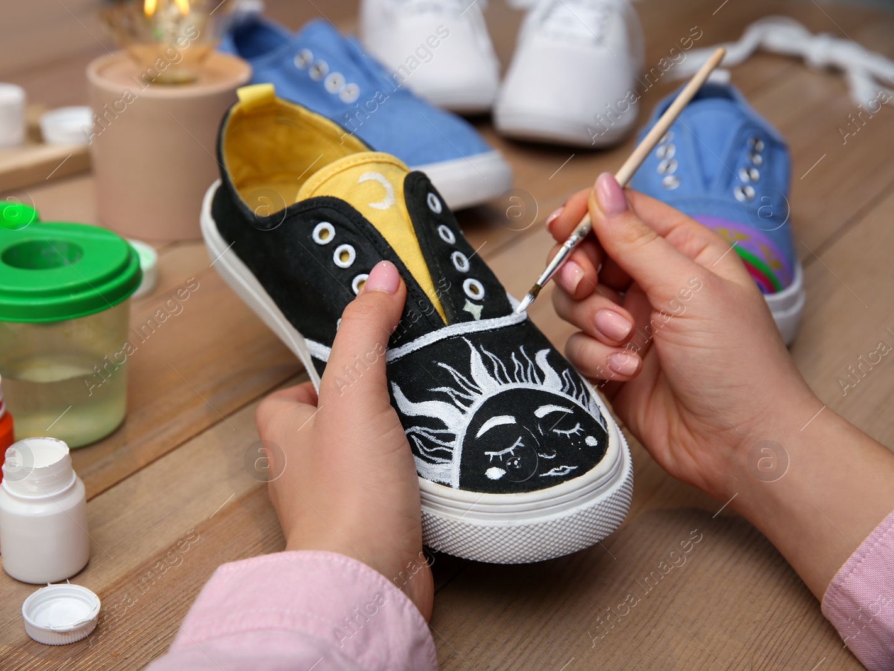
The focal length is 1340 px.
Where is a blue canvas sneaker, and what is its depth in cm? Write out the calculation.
Location: (732, 189)
Endpoints: (676, 92), (798, 324)
Apparent span = √((798 - 676)² + (324 - 92)²) = 262 px
Physical span ≈ 13.9 cm
Depth = focal length × physical span / apparent span = 1340 × 13.9 / 262 = 71.1 cm
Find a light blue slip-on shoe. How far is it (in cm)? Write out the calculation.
Location: (368, 104)
Endpoints: (229, 17), (507, 188)
Apparent span = √((507 - 229)² + (188 - 17)²) = 326 px
Physical span ≈ 19.2 cm
Depth = focal length × physical span / apparent span = 1340 × 19.2 / 326 = 78.9 cm
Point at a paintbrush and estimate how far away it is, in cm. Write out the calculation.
Location: (627, 171)
Endpoints: (516, 312), (723, 48)
Apparent span = √((723 - 516)² + (312 - 48)²) = 335 px
Physical span ≈ 14.1 cm
Depth = focal length × physical span / apparent span = 1340 × 14.1 / 335 = 56.4 cm
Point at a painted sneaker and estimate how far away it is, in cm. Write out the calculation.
Location: (444, 342)
Endpoints: (230, 112), (596, 539)
Apparent span = √((596 - 230)² + (539 - 112)²) = 562 px
Physical span ≈ 22.1 cm
Depth = focal length × physical span / apparent span = 1340 × 22.1 / 562 = 52.7 cm
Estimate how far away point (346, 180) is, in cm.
55.6
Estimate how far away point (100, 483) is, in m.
0.561
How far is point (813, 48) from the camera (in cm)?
108.0
